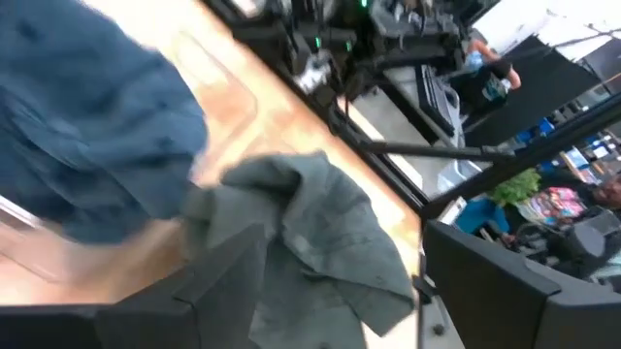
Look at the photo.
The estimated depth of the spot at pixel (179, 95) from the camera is 26.7 cm.
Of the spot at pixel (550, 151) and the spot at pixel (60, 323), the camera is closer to the spot at pixel (60, 323).
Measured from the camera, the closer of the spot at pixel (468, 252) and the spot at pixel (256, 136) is the spot at pixel (468, 252).
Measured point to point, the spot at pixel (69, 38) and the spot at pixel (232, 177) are 14.1 cm apart.
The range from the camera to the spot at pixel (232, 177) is 22.3 cm.
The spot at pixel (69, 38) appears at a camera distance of 20.7 cm.
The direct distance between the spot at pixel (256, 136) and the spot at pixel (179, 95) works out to 24.2 cm.
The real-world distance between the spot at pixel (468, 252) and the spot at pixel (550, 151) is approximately 64.0 cm.
